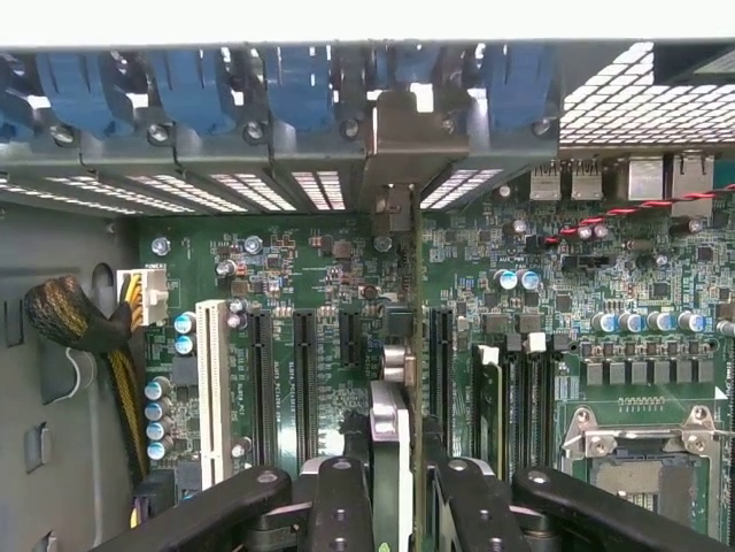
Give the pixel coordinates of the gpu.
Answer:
[391,443]

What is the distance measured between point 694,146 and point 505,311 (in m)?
0.096

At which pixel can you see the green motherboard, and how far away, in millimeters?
(288,265), 205 millimeters

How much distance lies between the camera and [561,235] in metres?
0.183

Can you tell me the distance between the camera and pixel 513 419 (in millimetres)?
209

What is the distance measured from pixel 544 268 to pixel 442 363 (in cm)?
6.4

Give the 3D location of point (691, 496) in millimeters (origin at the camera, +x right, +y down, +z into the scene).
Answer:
(154, 102, 212)

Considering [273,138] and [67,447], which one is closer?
[273,138]

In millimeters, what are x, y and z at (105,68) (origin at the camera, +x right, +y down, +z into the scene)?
(-48, -39, 82)

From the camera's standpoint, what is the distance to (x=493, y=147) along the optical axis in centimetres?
9.7

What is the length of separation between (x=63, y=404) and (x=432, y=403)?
0.147 m

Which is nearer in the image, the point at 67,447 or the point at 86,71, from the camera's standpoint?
the point at 86,71

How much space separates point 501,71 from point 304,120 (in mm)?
38

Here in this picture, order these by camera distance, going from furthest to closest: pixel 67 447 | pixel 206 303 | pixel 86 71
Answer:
pixel 206 303, pixel 67 447, pixel 86 71

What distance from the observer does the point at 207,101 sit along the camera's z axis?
0.274 ft

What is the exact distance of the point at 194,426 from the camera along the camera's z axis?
0.207 meters

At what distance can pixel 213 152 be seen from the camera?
9.7 cm

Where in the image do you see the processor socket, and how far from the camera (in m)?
[642,450], 0.209 m

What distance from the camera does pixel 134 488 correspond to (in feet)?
0.665

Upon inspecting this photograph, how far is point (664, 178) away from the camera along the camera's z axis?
0.181 meters
